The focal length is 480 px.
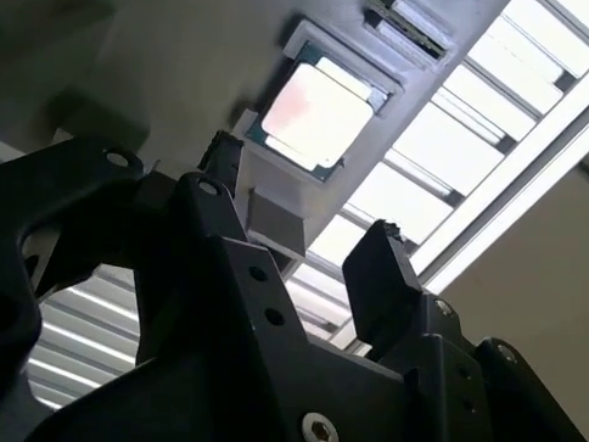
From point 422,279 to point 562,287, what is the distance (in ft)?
4.040

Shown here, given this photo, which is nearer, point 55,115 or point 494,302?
point 55,115

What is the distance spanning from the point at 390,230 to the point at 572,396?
70.38 inches

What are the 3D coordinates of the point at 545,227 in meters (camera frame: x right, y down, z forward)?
(0.637, 0.016, 1.224)

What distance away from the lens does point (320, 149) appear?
0.231 meters

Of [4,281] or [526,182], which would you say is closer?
[4,281]

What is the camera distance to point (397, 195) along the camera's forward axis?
0.890 feet

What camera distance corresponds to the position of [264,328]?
7.4cm

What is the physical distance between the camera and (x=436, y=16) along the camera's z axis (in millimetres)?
213

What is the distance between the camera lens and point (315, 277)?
11.85 inches

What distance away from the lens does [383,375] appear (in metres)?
0.090

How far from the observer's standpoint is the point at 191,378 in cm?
7.2

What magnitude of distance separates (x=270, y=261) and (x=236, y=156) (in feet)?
0.173

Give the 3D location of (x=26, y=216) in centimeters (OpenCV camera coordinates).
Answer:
(-4.3, -0.1, 7.6)

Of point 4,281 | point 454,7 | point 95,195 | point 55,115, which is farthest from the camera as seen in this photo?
point 55,115

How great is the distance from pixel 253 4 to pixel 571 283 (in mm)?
1387

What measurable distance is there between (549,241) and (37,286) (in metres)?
1.361

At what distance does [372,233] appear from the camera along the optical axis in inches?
6.03

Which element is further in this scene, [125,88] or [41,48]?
[125,88]

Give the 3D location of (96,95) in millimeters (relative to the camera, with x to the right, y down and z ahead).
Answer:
(-95, -60, 229)

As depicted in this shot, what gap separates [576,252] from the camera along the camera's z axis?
4.164ft

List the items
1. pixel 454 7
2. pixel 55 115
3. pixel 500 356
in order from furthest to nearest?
1. pixel 55 115
2. pixel 454 7
3. pixel 500 356
